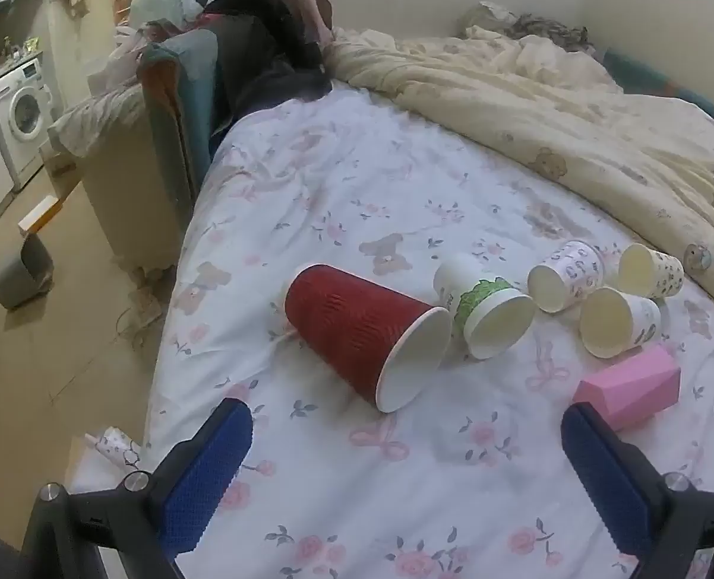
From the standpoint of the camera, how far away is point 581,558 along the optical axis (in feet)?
0.560

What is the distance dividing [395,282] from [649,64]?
60.19 inches

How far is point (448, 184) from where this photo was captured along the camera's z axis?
0.509 m

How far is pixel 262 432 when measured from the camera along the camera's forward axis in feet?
0.809

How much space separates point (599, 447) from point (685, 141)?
3.042 feet

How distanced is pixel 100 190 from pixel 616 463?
3.198 feet

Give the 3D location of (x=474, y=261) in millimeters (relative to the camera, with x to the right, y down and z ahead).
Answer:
(106, -26, 321)

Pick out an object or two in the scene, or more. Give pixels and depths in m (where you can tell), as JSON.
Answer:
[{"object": "grey bin", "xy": [21, 274]}, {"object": "washing machine", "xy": [24, 108]}, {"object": "pink faceted cup", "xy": [632, 387], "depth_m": 0.228}, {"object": "red ribbed cup", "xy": [359, 328], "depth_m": 0.247}, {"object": "flowered bedsheet", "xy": [416, 518], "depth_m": 0.212}]

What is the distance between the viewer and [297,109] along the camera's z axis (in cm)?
64.9

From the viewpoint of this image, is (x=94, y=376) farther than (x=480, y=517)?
Yes

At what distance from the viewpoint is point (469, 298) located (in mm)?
291

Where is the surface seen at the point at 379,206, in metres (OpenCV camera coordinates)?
(0.027, -0.105, 0.457)

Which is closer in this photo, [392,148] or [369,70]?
[392,148]

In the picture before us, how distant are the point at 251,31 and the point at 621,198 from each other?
2.823ft

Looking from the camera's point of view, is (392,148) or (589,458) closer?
(589,458)

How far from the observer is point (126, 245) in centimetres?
85.7

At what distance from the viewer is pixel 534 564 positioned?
0.178 meters

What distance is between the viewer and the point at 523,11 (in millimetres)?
1189
